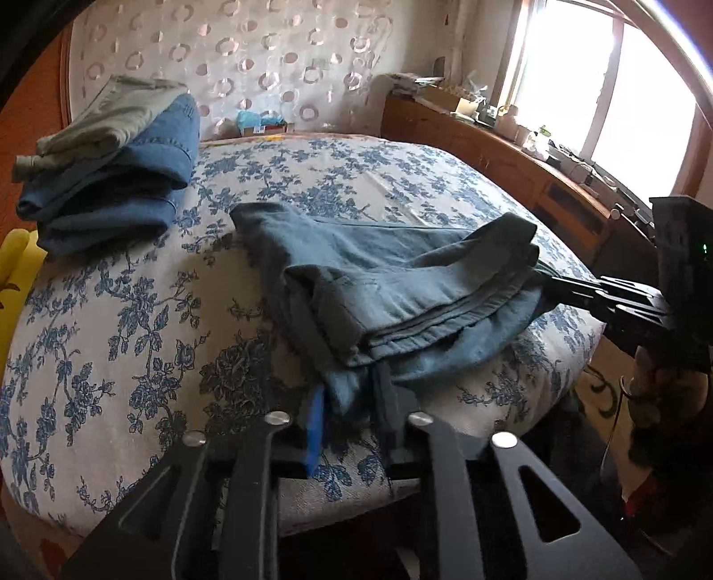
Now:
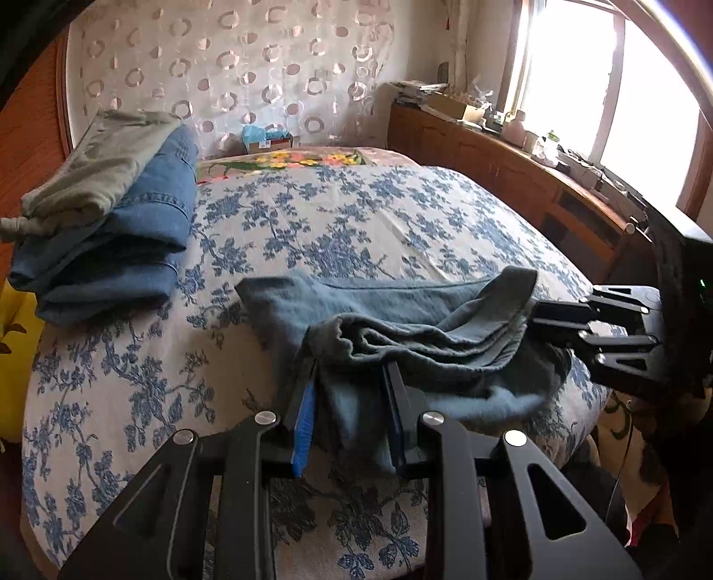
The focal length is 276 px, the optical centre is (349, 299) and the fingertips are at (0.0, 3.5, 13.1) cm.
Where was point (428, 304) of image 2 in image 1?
[408, 240]
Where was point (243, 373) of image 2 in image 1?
[230, 285]
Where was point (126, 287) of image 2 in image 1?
[130, 214]
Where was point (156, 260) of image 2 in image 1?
[159, 196]
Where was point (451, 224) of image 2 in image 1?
[434, 187]
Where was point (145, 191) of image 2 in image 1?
[155, 136]
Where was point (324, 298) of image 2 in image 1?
[310, 223]
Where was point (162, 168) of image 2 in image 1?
[171, 121]
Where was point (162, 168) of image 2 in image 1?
[171, 120]
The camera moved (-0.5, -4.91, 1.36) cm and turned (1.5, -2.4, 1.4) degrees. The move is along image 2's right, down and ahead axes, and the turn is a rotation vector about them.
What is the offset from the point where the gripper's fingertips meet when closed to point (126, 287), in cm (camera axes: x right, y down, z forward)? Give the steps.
Match in image 1: (130, 214)
Lens distortion: too large to triangulate
Depth: about 15.5 cm
Right of the camera: about -16.6 cm
Down from the camera: about -0.9 cm
Offset = (right, down, depth) - fingertips = (-16.6, -0.9, 15.5) - (0.0, 3.5, 13.1) = (-16.6, -4.4, 2.4) cm
Between the fingers? no
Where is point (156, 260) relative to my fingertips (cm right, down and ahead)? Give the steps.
Match in image 1: (159, 196)
Lens distortion: too large to triangulate
Depth: about 18.1 cm
Right of the camera: about -15.6 cm
Down from the camera: about -3.2 cm
Offset = (right, down, depth) - fingertips = (-15.6, -3.2, 18.1) - (0.0, 3.5, 13.1) = (-15.6, -6.7, 5.0) cm
Between the fingers? no
